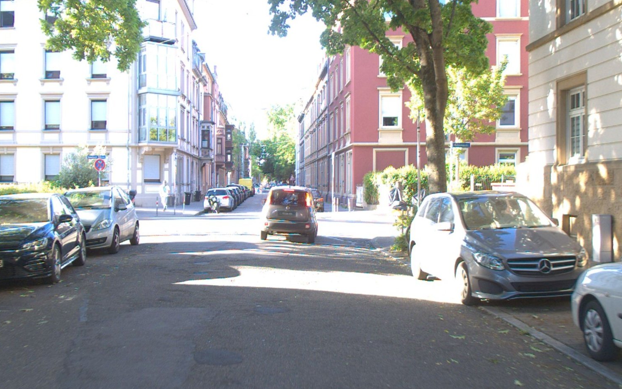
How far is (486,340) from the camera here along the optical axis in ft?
23.8

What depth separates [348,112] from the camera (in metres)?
46.2

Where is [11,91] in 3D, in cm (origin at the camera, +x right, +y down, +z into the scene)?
(-2009, -663, 4477)

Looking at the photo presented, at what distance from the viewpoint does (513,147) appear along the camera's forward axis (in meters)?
41.7

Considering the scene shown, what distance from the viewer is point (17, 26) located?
44570 mm

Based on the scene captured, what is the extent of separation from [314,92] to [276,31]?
57866 millimetres

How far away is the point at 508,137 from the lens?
41.7 meters

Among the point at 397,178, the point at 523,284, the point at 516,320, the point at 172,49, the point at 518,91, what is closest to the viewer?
the point at 516,320

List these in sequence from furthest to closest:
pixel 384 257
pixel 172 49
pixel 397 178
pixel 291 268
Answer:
pixel 172 49
pixel 397 178
pixel 384 257
pixel 291 268

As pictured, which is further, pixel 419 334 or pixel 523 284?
pixel 523 284

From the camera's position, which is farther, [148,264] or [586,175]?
[586,175]

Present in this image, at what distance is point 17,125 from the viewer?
44731 mm

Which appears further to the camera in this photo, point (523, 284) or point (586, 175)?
point (586, 175)

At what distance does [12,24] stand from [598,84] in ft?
152

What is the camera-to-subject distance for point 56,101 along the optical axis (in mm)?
44610

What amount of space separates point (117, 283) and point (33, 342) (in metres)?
3.96

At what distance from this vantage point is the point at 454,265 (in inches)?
415

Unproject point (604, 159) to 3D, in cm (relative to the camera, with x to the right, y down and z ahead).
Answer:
(622, -71, 1432)

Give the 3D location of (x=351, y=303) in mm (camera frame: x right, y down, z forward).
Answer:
(549, 1423, 9227)

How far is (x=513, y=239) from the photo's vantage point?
9.64 metres

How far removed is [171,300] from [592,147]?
33.4ft

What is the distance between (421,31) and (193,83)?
4561 cm

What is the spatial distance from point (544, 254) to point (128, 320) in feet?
18.1
